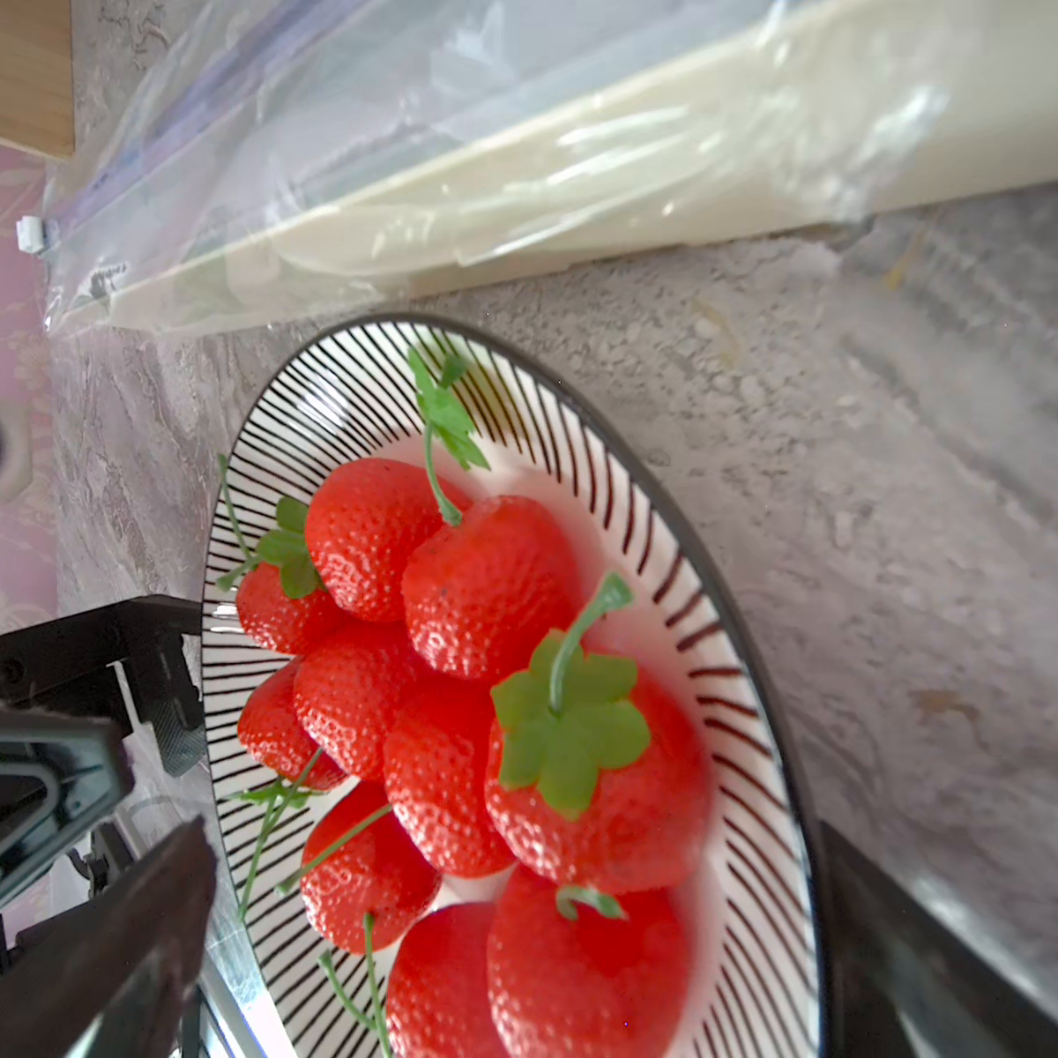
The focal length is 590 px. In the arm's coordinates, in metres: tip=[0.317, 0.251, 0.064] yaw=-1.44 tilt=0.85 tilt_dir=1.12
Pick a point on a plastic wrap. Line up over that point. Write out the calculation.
Plastic wrap: at (347, 152)
Spot straight below the gripper: (517, 844)
Gap right in the picture ≈ -0.025 m
Gap up in the picture ≈ 0.108 m
Picture right, in the arm's axes = (cos(yaw), sin(yaw)) = (cos(-1.44), sin(-1.44)) = (0.130, -0.991)
Picture up, in the arm's axes = (-sin(yaw), cos(yaw)) = (0.991, 0.130)
Move = gap right × picture right + gap up × picture up = -0.025 × (0.130, -0.991) + 0.108 × (0.991, 0.130) = (0.104, 0.039) m
Target = tip + move = (0.317, 0.251) + (0.104, 0.039) = (0.421, 0.290) m
Distance to move = √(0.104² + 0.039²) = 0.111 m
Lined up before moving (within 0.02 m)? 0.111 ≥ 0.02, so no
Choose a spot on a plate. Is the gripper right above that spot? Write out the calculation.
Plate: at (336, 406)
Spot straight below the gripper: (517, 844)
Gap right in the picture ≈ -0.073 m
Gap up in the picture ≈ 0.075 m
Picture right, in the arm's axes = (cos(yaw), sin(yaw)) = (cos(-1.44), sin(-1.44)) = (0.130, -0.991)
Picture up, in the arm's axes = (-sin(yaw), cos(yaw)) = (0.991, 0.130)
Move = gap right × picture right + gap up × picture up = -0.073 × (0.130, -0.991) + 0.075 × (0.991, 0.130) = (0.065, 0.082) m
Target = tip + move = (0.317, 0.251) + (0.065, 0.082) = (0.382, 0.333) m
Distance to move = √(0.065² + 0.082²) = 0.105 m
Lined up (within 0.02 m)? 0.105 ≥ 0.02, so no
